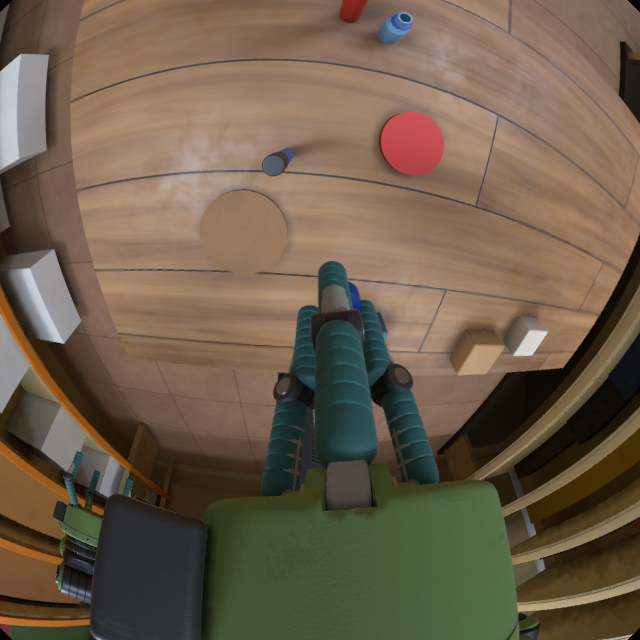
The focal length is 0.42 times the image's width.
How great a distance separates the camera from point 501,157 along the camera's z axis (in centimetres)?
22.0

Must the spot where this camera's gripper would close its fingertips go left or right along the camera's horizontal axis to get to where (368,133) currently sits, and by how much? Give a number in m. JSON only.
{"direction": "right", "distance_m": 0.040}

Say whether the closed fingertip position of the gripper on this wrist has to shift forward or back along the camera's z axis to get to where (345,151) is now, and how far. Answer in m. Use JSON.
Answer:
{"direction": "forward", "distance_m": 0.095}

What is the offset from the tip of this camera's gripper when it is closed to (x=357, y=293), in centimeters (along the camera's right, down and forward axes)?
(1.0, -1.0, -0.2)

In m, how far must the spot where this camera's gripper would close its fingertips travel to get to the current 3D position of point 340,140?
0.19

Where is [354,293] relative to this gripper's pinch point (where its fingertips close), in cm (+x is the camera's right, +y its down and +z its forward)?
(0.9, -0.9, -0.4)

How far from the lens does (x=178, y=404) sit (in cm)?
182.4

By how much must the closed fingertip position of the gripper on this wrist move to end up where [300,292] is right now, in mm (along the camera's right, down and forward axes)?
(-32, -31, 198)

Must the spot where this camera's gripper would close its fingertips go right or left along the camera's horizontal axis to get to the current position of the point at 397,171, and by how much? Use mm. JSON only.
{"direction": "right", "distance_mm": 72}

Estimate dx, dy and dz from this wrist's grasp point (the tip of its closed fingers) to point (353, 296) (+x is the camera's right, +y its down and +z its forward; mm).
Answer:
(8, -8, -4)

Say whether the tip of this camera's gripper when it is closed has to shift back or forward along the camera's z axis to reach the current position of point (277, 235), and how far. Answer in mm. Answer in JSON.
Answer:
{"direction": "forward", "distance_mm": 145}

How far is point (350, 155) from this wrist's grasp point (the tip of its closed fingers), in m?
0.19

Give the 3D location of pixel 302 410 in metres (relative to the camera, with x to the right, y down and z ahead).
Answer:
(-0.007, 0.037, 0.104)

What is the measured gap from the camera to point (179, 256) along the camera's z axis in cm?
28.8

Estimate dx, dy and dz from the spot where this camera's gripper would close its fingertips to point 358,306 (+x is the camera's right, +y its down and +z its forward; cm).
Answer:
(1.1, -0.3, 0.0)

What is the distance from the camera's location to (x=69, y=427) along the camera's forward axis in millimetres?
1118

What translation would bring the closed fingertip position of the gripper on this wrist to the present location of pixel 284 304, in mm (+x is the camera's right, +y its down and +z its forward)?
(-54, -16, 208)
